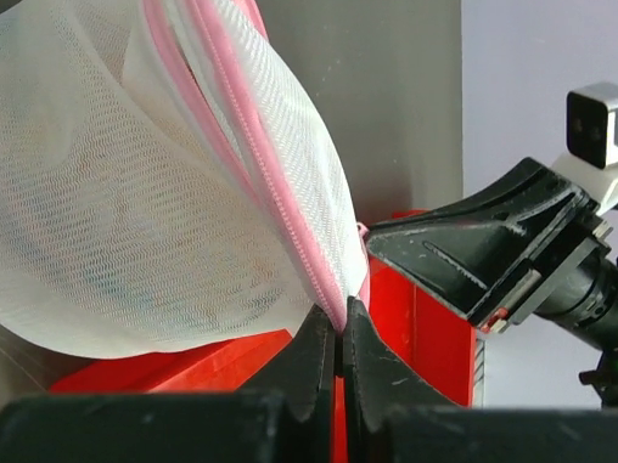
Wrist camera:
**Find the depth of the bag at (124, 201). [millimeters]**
162

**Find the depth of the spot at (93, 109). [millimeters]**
162

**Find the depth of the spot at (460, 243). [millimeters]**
275

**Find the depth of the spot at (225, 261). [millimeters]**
161

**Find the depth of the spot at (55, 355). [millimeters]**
267

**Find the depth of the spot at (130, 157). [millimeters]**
159

